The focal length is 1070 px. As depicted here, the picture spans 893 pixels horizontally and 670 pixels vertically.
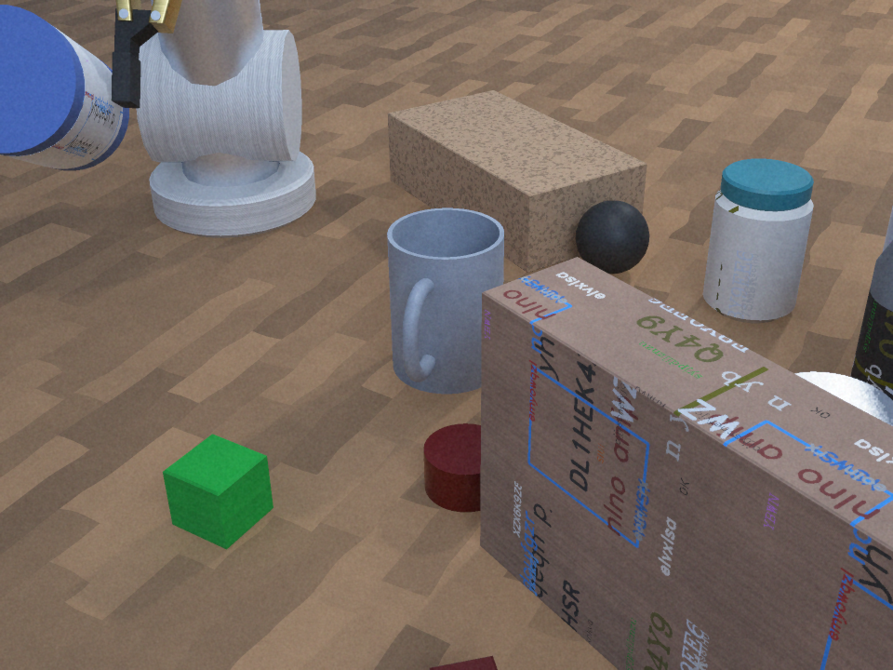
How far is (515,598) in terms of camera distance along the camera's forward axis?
1.778ft

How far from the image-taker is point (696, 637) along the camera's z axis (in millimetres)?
444

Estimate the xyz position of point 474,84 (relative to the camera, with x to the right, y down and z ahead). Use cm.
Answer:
(3.3, -29.1, 124.0)

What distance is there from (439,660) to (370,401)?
0.220 metres

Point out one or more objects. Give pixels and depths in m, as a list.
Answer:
- ball (612, 236): 0.802 m
- mug (441, 295): 0.661 m

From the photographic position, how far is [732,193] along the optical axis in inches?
28.83

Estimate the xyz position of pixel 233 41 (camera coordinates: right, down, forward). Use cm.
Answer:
(-16.6, -22.9, 83.5)

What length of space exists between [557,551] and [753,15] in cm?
117.3

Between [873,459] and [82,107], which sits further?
[82,107]

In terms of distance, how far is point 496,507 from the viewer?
547 millimetres

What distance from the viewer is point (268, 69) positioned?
2.803 ft

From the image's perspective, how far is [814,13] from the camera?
1.486 m

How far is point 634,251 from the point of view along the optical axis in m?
0.808

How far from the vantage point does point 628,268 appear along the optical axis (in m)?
0.821

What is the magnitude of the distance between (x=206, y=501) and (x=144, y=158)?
583mm

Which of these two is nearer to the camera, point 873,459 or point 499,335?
point 873,459

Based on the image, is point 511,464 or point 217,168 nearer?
point 511,464

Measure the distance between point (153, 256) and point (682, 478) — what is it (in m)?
0.575
